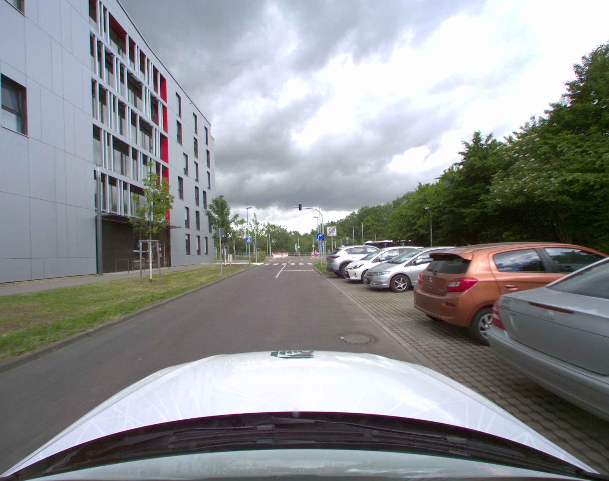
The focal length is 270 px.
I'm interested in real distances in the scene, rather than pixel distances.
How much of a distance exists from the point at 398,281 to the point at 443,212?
32.7 feet

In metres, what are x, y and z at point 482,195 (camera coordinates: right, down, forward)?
(8.66, -2.17, 13.70)

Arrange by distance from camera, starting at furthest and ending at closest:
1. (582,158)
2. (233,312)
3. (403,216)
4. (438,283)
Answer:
(403,216) → (582,158) → (233,312) → (438,283)

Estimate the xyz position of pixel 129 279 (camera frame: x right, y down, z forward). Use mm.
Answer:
(-7944, 1744, 11507)

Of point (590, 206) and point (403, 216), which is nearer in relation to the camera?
point (590, 206)

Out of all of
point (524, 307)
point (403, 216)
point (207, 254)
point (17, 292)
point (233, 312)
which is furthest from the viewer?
point (207, 254)

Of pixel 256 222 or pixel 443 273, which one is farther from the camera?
pixel 256 222

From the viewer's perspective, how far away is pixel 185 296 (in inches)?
358

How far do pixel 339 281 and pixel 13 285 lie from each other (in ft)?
42.6

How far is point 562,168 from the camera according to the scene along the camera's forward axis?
1065cm

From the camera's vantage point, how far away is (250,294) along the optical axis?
31.0 ft

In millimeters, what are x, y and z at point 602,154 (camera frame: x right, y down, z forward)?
(9045, -2578, 8816)

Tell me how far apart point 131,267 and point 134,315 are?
47.0 feet

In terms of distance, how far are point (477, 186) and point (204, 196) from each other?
28.4 meters

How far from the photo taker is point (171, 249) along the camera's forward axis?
943 inches

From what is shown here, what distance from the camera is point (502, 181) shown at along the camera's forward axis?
11.8m

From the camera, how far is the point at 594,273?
286cm

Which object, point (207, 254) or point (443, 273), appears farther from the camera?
point (207, 254)

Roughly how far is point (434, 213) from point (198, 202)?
2454 centimetres

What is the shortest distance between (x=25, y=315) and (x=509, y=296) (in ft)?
27.0

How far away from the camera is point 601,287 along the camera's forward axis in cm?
245

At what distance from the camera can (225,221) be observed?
905 inches

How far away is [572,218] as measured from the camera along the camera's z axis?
11.9 metres
